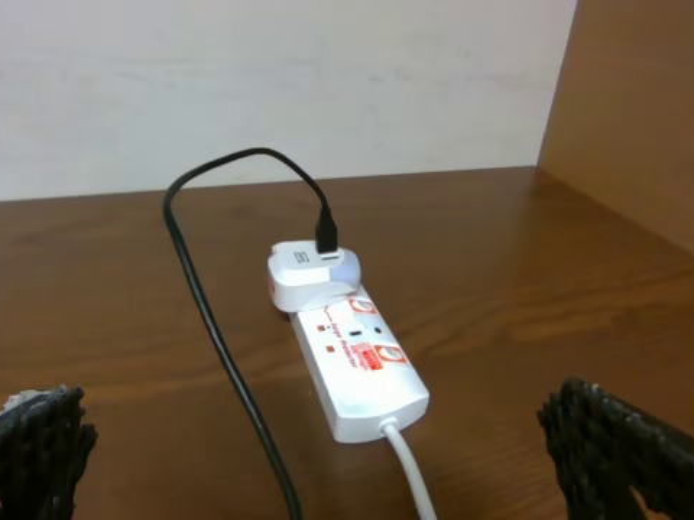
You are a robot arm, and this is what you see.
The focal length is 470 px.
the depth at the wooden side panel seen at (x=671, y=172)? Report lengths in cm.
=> 54.9
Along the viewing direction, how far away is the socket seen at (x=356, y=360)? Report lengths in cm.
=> 30.6
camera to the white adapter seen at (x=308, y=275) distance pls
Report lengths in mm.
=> 348
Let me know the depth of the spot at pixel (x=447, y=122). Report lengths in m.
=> 0.668
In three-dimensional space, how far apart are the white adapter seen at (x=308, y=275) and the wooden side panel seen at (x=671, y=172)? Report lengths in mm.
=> 449
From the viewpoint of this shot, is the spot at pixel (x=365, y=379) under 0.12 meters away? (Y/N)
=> N
